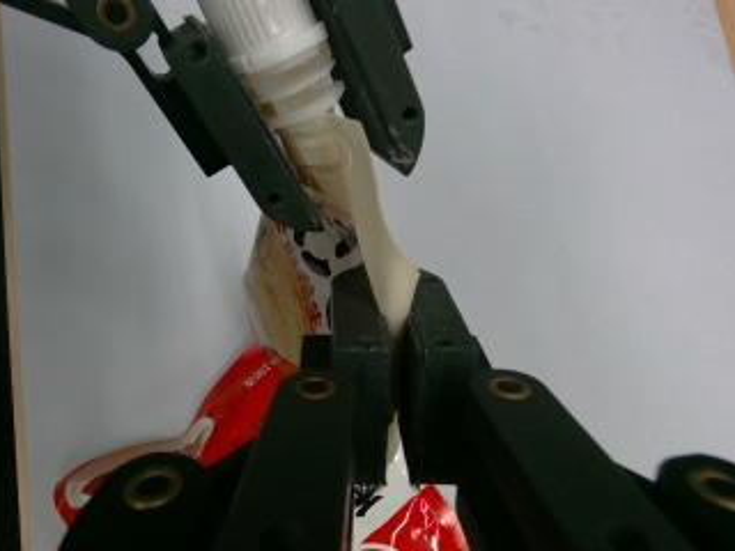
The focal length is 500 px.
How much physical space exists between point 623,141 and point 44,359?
0.385 meters

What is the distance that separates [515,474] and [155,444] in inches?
9.42

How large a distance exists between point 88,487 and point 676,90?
1.481 feet

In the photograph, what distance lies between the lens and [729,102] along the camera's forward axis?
384mm

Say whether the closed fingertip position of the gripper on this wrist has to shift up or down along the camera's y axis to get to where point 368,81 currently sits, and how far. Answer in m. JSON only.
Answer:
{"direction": "up", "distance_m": 0.041}

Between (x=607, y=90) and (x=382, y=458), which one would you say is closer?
(x=382, y=458)

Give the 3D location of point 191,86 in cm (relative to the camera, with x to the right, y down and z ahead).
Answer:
(-2.8, -3.0, 7.6)

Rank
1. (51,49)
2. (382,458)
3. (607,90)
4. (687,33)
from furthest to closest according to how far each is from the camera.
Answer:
1. (687,33)
2. (607,90)
3. (51,49)
4. (382,458)

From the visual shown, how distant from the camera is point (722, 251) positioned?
0.356m

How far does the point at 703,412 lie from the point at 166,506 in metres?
0.369

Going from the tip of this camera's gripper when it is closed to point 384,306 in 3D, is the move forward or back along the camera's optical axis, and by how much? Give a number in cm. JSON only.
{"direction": "back", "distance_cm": 2.5}

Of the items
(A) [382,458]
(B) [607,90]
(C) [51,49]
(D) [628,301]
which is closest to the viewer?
(A) [382,458]

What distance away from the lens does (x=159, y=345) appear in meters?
0.260

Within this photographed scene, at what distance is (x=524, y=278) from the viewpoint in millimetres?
317

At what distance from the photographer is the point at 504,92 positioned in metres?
0.341

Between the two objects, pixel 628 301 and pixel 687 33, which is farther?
pixel 687 33

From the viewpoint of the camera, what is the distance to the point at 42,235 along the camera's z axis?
10.12 inches

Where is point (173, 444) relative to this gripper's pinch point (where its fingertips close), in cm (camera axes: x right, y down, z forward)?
(-10.1, 7.9, 13.4)

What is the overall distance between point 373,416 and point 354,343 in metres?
0.012

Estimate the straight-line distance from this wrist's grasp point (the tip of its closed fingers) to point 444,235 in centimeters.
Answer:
20.5

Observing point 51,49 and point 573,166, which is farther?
point 573,166

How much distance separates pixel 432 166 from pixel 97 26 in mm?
262

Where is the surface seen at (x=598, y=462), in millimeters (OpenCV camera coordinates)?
(25, 20, 55)

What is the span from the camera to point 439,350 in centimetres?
7.4

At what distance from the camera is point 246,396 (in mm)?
247

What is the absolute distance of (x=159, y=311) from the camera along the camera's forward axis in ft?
0.864

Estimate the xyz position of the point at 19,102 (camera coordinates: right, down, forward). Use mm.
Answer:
(-195, -97, 267)
